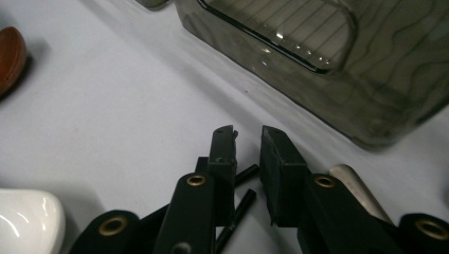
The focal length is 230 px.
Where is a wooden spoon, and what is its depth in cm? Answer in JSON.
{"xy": [13, 48], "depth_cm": 15.5}
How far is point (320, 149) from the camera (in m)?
0.111
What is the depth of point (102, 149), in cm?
12.9
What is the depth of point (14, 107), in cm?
15.4
